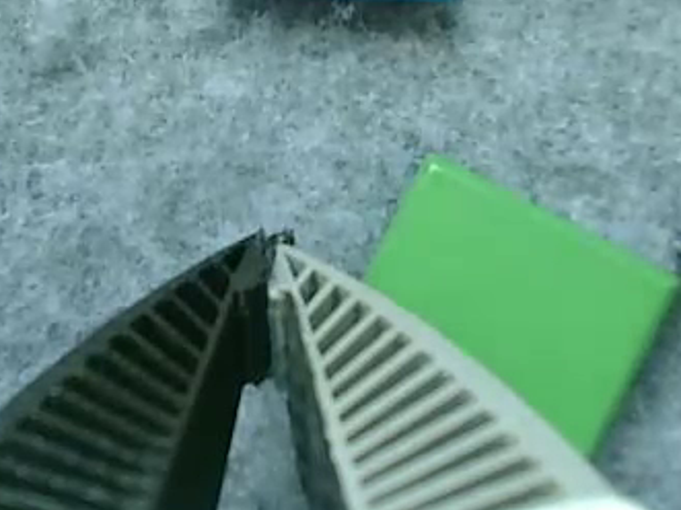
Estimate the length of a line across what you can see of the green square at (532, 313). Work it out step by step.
Real size ≈ 3.5 cm
Edges: (382, 238), (636, 366)
Size in pixels = sqrt((636 - 382)^2 + (366 - 238)^2) = 284 px
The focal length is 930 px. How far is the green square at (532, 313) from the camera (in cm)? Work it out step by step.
Depth = focal length * real size / size in pixels = 930 * 3.5 / 284 = 11.5 cm
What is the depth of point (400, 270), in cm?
12.3
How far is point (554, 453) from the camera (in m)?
0.086
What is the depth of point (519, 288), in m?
0.119
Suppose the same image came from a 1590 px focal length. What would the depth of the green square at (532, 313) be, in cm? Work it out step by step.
Depth = focal length * real size / size in pixels = 1590 * 3.5 / 284 = 19.6 cm
